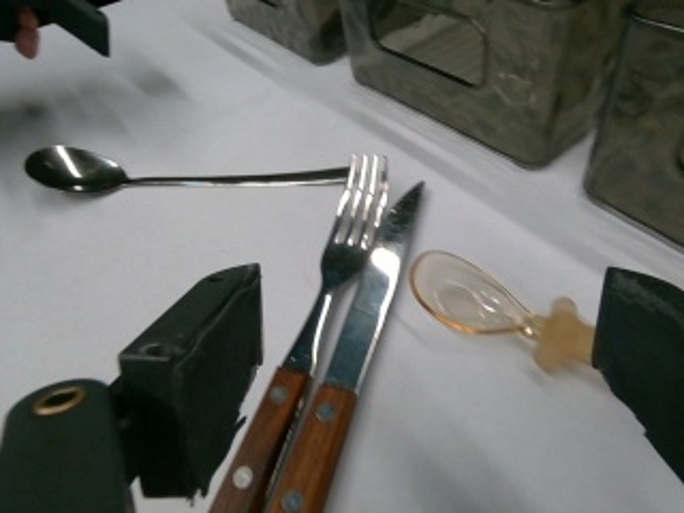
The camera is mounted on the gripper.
| measured depth of the point at x=289, y=176 | 24.6 centimeters. |
| direct distance the point at x=537, y=163–the point at x=469, y=492 | 14.8 centimeters. |
| the point at x=537, y=163 depth (from camera) | 21.1 centimeters. |
